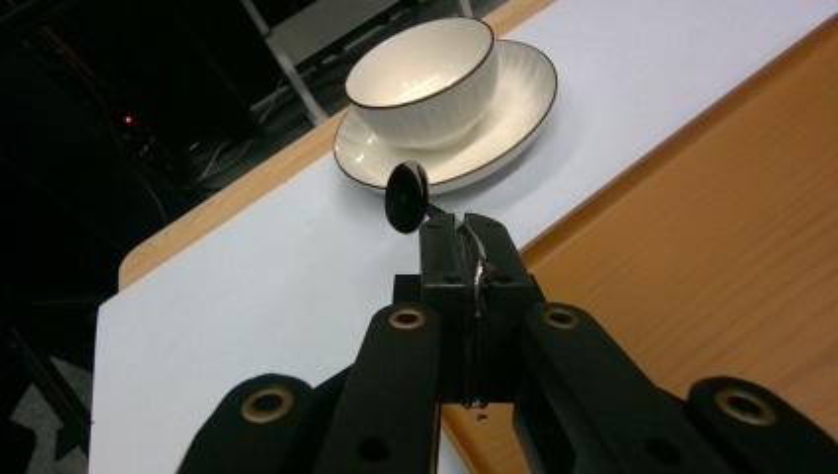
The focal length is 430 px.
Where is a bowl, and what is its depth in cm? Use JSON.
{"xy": [423, 79], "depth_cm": 35.4}
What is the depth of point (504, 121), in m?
0.333
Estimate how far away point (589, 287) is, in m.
0.227
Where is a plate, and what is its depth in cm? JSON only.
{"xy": [364, 168], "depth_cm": 33.3}
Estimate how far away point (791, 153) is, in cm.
23.5
